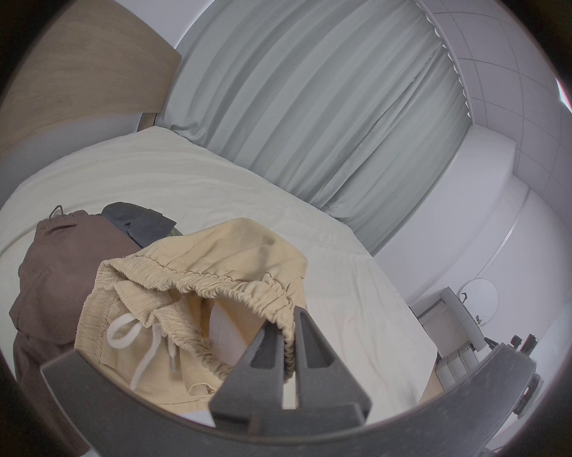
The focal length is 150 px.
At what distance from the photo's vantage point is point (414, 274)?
161.0cm

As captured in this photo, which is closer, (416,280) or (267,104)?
(267,104)

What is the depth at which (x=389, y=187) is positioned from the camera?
1437mm

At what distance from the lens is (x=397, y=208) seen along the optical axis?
5.362ft

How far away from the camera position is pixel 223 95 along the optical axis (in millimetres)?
744

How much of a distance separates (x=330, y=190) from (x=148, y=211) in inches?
51.70

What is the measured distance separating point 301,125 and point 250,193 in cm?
65.7

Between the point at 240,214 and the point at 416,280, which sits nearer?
the point at 240,214

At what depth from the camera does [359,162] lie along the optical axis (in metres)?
1.18

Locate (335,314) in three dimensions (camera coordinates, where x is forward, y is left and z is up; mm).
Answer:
(413, -147, -255)

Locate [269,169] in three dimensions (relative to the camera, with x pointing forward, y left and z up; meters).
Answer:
(1.133, 0.123, 0.453)

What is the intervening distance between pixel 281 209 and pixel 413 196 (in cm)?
180.5

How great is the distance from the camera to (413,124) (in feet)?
3.36

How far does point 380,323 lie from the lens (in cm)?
49.3

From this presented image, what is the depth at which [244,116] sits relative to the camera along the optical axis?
876 mm

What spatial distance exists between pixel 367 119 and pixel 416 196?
123.1 cm

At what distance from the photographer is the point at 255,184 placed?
89.5 cm

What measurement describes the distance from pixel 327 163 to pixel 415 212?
5.036 ft

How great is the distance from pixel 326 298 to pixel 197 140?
45.79 inches

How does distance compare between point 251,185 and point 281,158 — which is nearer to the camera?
point 251,185

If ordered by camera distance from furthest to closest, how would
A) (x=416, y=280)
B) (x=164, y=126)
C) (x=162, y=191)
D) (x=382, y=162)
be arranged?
(x=416, y=280), (x=382, y=162), (x=164, y=126), (x=162, y=191)

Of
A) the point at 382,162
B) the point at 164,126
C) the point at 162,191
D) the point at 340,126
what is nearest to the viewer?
the point at 162,191

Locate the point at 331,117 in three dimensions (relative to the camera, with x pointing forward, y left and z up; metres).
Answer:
(0.959, -0.332, 0.817)
